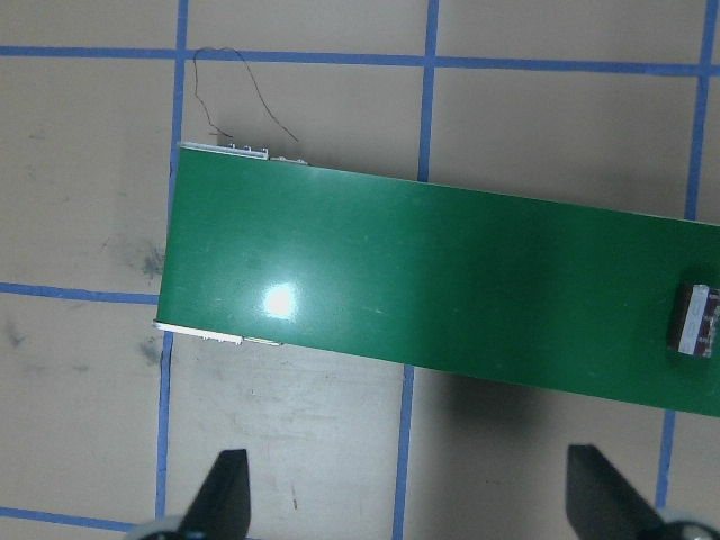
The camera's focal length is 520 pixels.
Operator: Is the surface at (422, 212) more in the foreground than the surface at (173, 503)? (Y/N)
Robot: Y
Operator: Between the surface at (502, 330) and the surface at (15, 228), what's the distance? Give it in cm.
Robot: Roughly 49.0 cm in a straight line.
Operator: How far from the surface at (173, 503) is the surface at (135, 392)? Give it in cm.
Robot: It comes to 12.0 cm.
